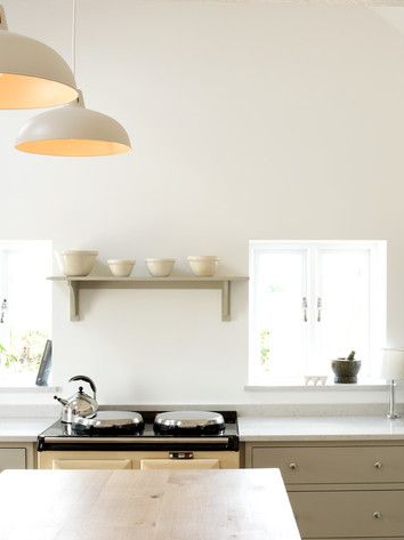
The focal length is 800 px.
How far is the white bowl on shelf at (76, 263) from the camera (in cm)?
416.0
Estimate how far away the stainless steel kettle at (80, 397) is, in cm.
398.4
